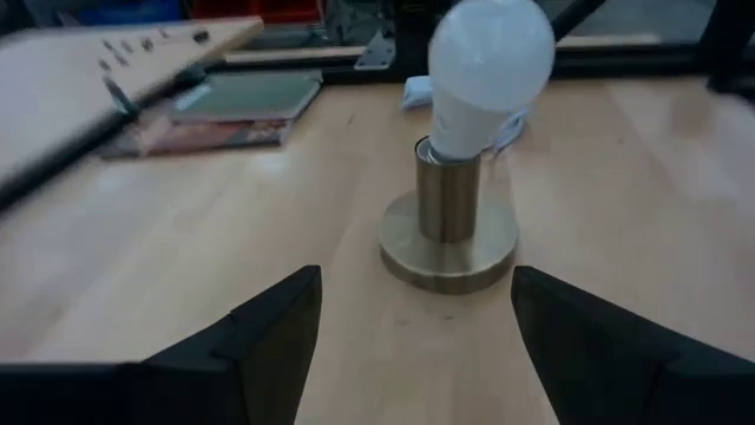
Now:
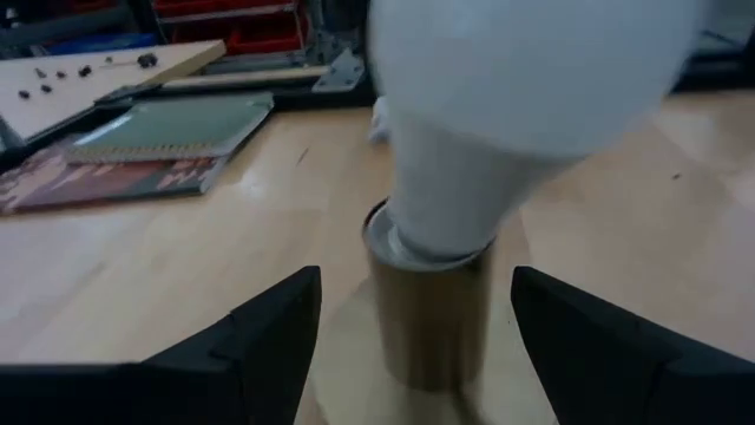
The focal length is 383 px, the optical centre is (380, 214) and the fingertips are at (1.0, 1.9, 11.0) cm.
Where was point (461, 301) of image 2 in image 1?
[462, 190]
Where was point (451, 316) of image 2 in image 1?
[456, 197]
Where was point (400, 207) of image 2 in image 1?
[435, 136]
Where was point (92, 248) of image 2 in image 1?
[213, 179]
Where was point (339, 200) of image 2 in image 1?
[381, 151]
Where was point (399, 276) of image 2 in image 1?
[433, 169]
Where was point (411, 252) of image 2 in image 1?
[438, 159]
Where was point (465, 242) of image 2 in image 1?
[464, 158]
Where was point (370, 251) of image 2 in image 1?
[418, 159]
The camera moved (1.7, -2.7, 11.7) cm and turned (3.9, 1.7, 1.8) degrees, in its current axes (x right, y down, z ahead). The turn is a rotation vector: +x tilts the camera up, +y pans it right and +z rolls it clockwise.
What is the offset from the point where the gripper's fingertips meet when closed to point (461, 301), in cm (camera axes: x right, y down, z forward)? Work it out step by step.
In image 1: (462, 190)
Lens distortion: small
Corrected for the turn = (462, 190) rotated by (-3.9, -1.7, -1.8) degrees = (450, 214)
Shift in y = 214 - 301 = -87 px
Pixels from centre = 214 - 214 = 0 px
Depth = (focal length · move down - pixels from centre · move ahead) / shift = (383 · (-2.7) - 0 · 11.7) / (-87) = (-1034.1 - 0) / (-87) = -1034.1 / (-87) = 11.9 cm
Right of the camera = (x - centre x) · depth / focal length = (461 - 380) · 11.9 / 383 = 2.5 cm
Down from the camera = (y - centre y) · depth / focal length = (301 - 214) · 11.9 / 383 = 2.7 cm
From the fingertips = (right, down, depth) - fingertips = (2.5, 2.7, 11.9) - (1.0, 1.9, 11.0) = (1.5, 0.8, 0.9) cm
Is that point where the fingertips would close? maybe
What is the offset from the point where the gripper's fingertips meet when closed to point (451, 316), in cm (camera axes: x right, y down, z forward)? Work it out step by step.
In image 1: (456, 197)
Lens distortion: small
Corrected for the turn = (456, 197) rotated by (-3.9, -1.7, -1.8) degrees = (444, 221)
Shift in y = 221 - 316 = -95 px
Pixels from centre = 221 - 214 = 7 px
Depth = (focal length · move down - pixels from centre · move ahead) / shift = (383 · (-2.7) - 7 · 11.7) / (-95) = (-1034.1 - 81.9) / (-95) = -1116 / (-95) = 11.7 cm
Right of the camera = (x - centre x) · depth / focal length = (451 - 380) · 11.7 / 383 = 2.2 cm
Down from the camera = (y - centre y) · depth / focal length = (316 - 214) · 11.7 / 383 = 3.1 cm
From the fingertips = (right, down, depth) - fingertips = (2.2, 3.1, 11.7) - (1.0, 1.9, 11.0) = (1.2, 1.2, 0.7) cm
Is that point where the fingertips would close? maybe
